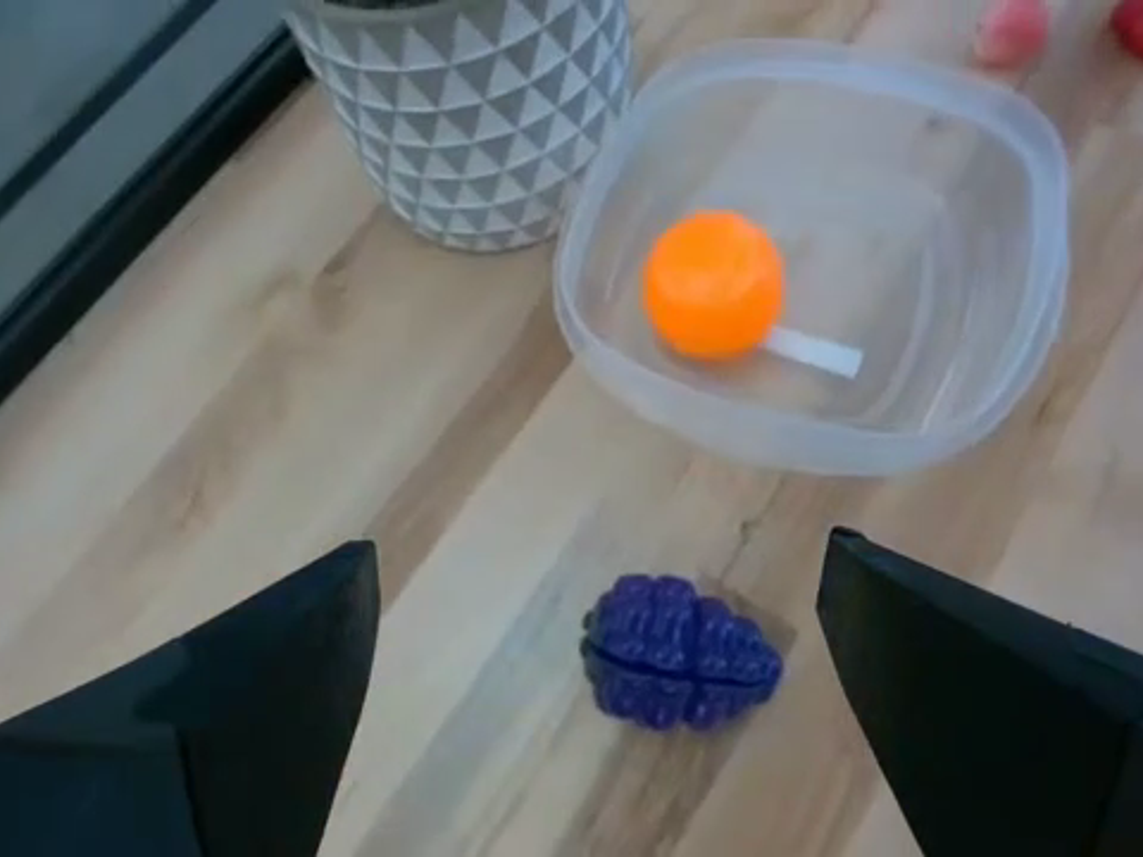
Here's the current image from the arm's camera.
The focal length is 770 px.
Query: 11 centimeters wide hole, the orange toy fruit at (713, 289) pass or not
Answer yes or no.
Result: yes
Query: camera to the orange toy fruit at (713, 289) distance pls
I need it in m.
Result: 0.276 meters
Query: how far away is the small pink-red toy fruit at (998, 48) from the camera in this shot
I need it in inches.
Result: 13.5 inches
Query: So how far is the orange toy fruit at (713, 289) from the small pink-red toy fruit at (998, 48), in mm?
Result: 200 millimeters
